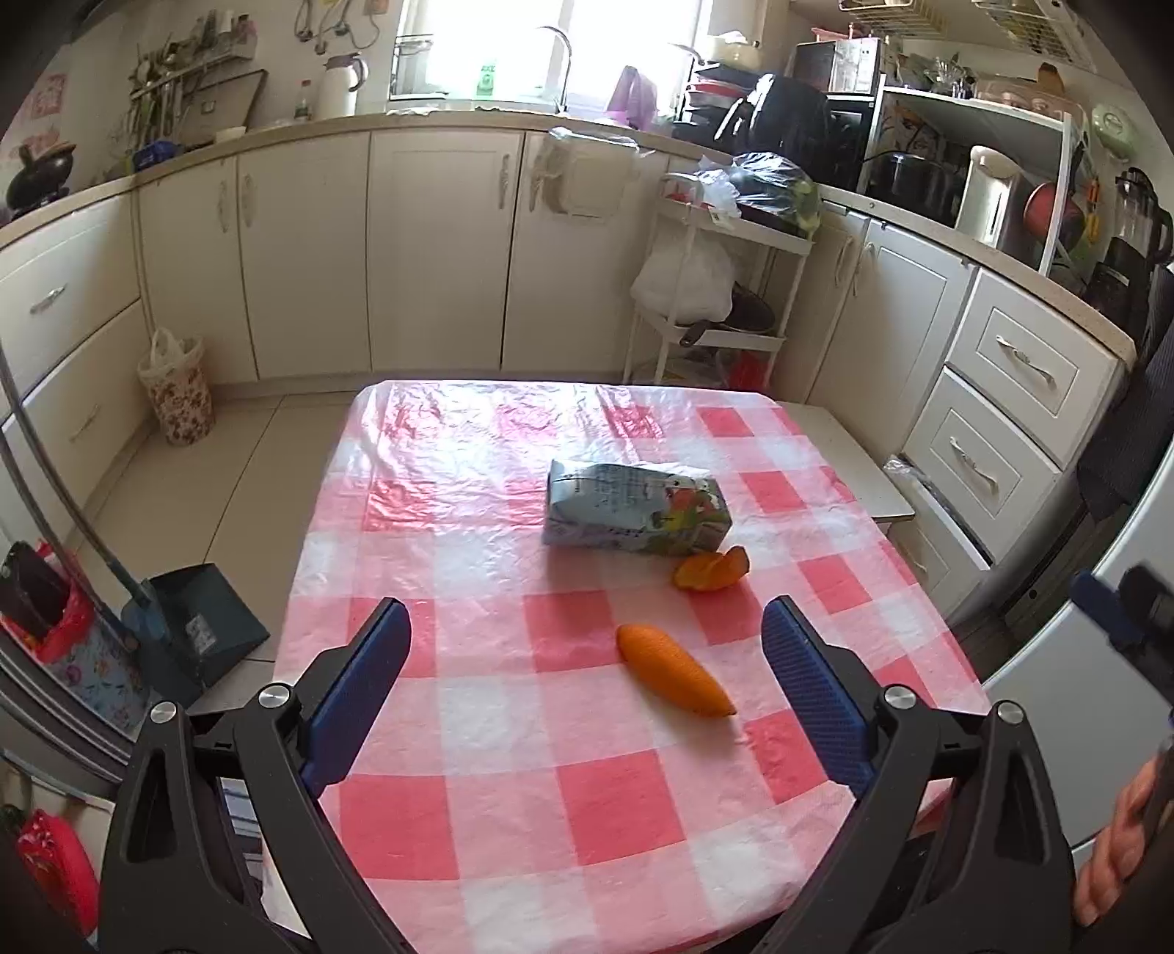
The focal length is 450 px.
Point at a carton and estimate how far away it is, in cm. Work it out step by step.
Location: (635, 508)
Edge pixels: (635, 552), (642, 464)
Apparent span = √((642 − 635)² + (552 − 464)²) = 88 px
Actual span ≈ 6.2 cm
Distance = focal length × actual span ÷ apparent span = 450 × 6.2 ÷ 88 = 31.7 cm
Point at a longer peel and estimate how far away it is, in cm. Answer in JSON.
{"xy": [675, 667], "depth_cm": 22.9}
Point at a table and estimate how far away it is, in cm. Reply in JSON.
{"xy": [514, 808], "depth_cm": 17.3}
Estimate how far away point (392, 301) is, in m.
1.024
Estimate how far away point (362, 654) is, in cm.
8.6
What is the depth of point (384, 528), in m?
0.298
